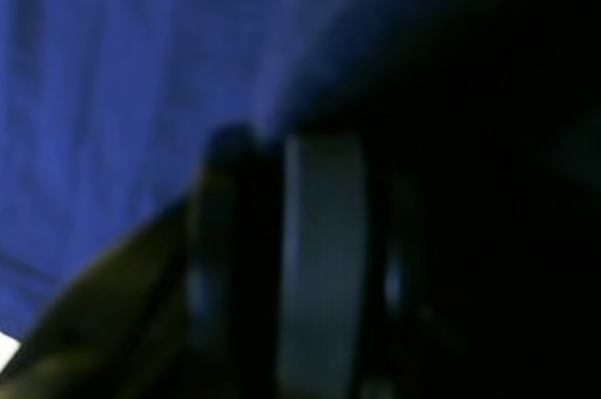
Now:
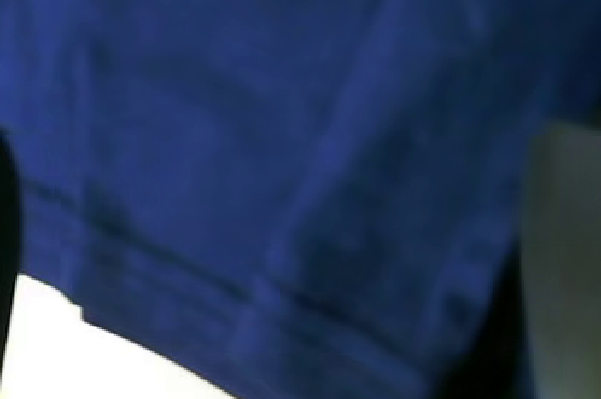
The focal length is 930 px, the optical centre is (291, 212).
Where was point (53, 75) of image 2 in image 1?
[122, 211]
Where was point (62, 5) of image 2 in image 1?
[129, 150]
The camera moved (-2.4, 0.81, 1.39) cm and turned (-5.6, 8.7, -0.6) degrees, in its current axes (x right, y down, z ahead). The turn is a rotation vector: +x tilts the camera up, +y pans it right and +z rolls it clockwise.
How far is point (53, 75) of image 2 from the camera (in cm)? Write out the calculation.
In image 1: (122, 211)
Lens distortion: small
With the camera's turn undone = (122, 211) rotated by (5.6, -8.7, 0.6) degrees = (-30, 115)
Parallax in x = -30 − 53 = -83 px
Pixels from centre = -30 − 291 = -321 px
Depth = (focal length × move right − pixels from centre × move ahead) ÷ parallax = (930 × (-2.4) − (-321) × 1.39) ÷ (-83) = (-2232 − (-446.19)) ÷ (-83) = -1785.81 ÷ (-83) = 21.5 cm
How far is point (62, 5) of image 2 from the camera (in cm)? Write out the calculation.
In image 1: (129, 150)
Lens distortion: small
With the camera's turn undone = (129, 150) rotated by (5.6, -8.7, 0.6) degrees = (-23, 51)
Parallax in x = -23 − 62 = -85 px
Pixels from centre = -23 − 291 = -314 px
Depth = (focal length × move right − pixels from centre × move ahead) ÷ parallax = (930 × (-2.4) − (-314) × 1.39) ÷ (-85) = (-2232 − (-436.46)) ÷ (-85) = -1795.54 ÷ (-85) = 21.1 cm
